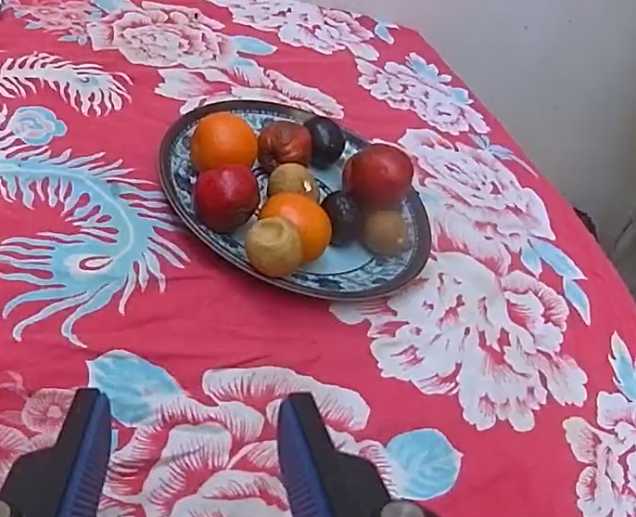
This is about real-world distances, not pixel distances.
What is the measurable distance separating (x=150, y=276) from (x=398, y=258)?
12.8cm

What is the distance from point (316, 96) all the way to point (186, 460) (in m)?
0.293

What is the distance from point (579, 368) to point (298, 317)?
181mm

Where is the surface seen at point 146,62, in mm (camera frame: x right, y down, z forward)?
(-113, -134, 357)

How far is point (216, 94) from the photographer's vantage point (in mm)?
358

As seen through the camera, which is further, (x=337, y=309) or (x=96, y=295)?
(x=337, y=309)

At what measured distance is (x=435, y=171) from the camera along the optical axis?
1.269 ft

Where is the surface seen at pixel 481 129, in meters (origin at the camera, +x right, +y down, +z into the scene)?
(0.151, -0.113, 0.488)

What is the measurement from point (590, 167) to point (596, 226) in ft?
0.658

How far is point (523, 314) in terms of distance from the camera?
31.9cm

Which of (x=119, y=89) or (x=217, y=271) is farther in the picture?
(x=119, y=89)

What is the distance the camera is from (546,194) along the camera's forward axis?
445mm

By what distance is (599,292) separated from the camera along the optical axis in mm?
376

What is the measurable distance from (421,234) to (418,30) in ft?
1.338

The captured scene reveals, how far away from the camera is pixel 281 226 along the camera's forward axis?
228 millimetres

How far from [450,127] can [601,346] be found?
0.717ft

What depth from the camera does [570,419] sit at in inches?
10.83

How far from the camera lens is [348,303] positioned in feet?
0.863

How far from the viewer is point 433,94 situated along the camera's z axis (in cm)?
49.7

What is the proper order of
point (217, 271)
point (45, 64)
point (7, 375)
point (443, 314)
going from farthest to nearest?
point (45, 64), point (443, 314), point (217, 271), point (7, 375)

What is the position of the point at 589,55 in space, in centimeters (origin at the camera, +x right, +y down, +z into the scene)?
(41.6, -29.0, 73.6)

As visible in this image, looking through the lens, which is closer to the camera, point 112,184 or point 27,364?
point 27,364

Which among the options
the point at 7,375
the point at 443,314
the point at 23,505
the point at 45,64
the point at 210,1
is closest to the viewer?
the point at 23,505
